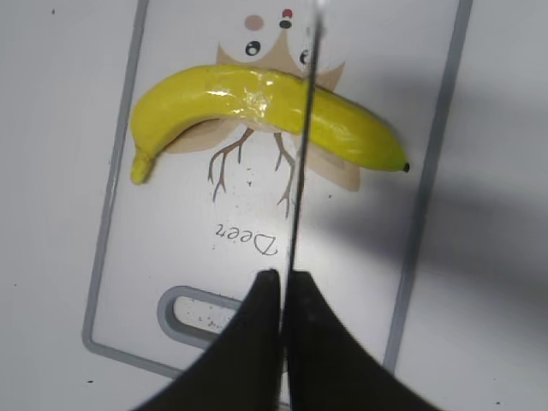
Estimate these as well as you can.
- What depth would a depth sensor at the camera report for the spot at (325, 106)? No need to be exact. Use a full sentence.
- The spot at (325, 106) has a depth from the camera of 26 cm.
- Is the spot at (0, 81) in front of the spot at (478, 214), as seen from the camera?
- No.
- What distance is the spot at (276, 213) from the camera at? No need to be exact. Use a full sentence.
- The range from the camera to the spot at (276, 213) is 29 cm.
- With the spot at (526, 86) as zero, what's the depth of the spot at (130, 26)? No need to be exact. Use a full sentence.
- Relative to the spot at (526, 86), the spot at (130, 26) is further back by 5 cm.
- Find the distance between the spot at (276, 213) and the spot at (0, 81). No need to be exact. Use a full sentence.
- distance from the spot at (276, 213) to the spot at (0, 81) is roughly 24 cm
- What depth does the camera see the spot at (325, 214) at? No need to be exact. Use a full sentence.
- Seen from the camera, the spot at (325, 214) lies at a depth of 29 cm.
